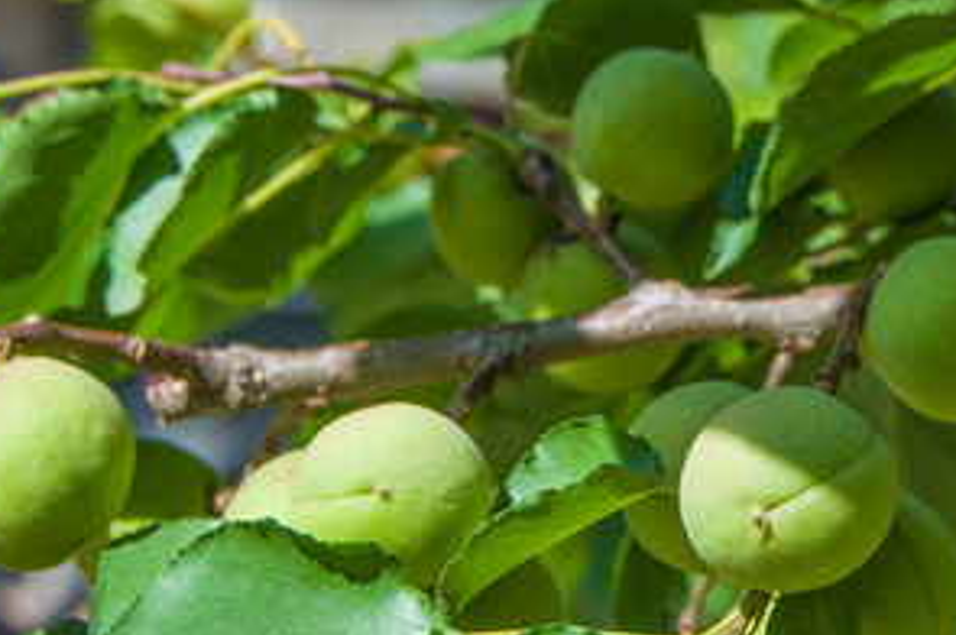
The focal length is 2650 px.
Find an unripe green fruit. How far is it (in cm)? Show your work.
Pixel: (789, 490)
Edge pixels: (682, 516), (896, 464)
Size in pixels = √((896 - 682)² + (516 - 464)²) = 220 px
True size ≈ 3.4 cm
Distance from the camera = focal length × true size / size in pixels = 2650 × 3.4 / 220 = 41.0 cm
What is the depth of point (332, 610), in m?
0.412
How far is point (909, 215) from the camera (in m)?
0.508
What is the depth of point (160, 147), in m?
0.509
